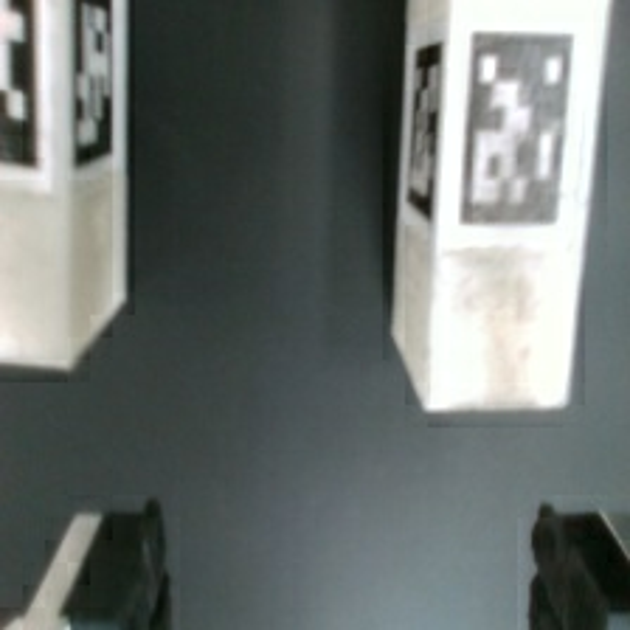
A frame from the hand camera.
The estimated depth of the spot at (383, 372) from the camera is 5 in.
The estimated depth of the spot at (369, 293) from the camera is 5 in.
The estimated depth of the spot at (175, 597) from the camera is 5 in.
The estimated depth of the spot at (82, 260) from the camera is 4 in.
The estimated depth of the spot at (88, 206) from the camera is 4 in.
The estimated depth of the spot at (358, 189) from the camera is 5 in.
